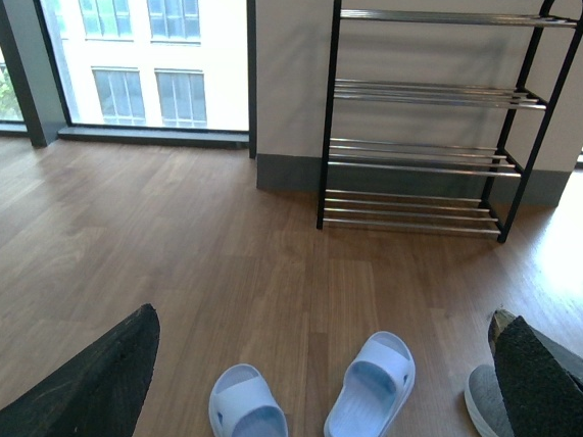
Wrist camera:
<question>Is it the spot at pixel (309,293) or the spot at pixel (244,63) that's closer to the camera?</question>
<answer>the spot at pixel (309,293)</answer>
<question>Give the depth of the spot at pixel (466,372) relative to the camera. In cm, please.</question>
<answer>70.6 centimetres</answer>
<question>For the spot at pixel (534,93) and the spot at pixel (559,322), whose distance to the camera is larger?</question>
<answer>the spot at pixel (534,93)</answer>
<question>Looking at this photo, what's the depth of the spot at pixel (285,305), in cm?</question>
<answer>82.9 centimetres</answer>
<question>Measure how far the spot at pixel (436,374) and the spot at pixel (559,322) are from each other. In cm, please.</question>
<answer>30.2 centimetres</answer>
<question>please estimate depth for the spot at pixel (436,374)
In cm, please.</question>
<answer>70.3 centimetres</answer>
